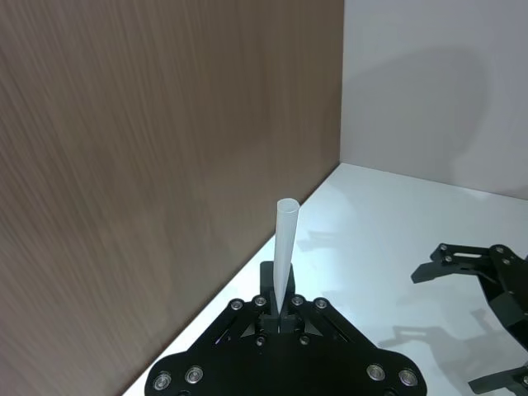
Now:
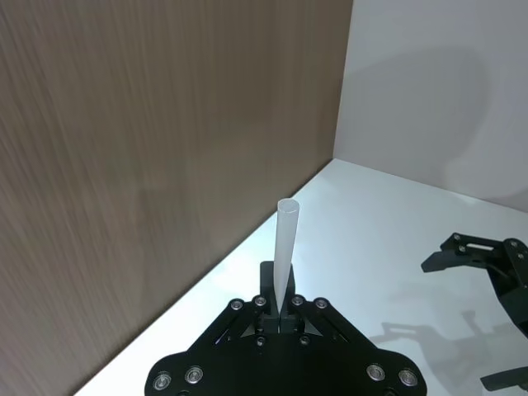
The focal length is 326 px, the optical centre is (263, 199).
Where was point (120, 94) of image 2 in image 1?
[126, 138]
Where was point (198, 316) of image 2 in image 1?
hidden
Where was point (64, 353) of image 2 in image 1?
[96, 373]
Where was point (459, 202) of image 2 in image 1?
[468, 197]
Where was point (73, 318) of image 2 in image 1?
[101, 342]
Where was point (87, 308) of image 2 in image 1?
[112, 331]
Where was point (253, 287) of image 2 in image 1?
hidden
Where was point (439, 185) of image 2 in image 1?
[447, 181]
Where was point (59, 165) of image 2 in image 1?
[77, 209]
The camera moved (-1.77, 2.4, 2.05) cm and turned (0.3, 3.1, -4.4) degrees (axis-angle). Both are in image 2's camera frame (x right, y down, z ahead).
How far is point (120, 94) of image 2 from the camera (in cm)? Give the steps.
Same point in image 1: (126, 138)
Lens distortion: small
Without the rotation = (126, 138) rotated by (-0.3, -3.1, 4.4) degrees = (110, 127)
Parallax in y = 127 - 94 = 33 px
Pixels from centre = 127 - 199 = -72 px
Depth = (focal length * move down - pixels from centre * move ahead) / parallax = (326 * 2.4 - (-72) * 2.05) / 33 = (782.4 - (-147.6)) / 33 = 930 / 33 = 28.2 cm
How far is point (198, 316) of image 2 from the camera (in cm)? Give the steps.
Same point in image 1: hidden, so can't triangulate
Estimated depth: about 42.2 cm
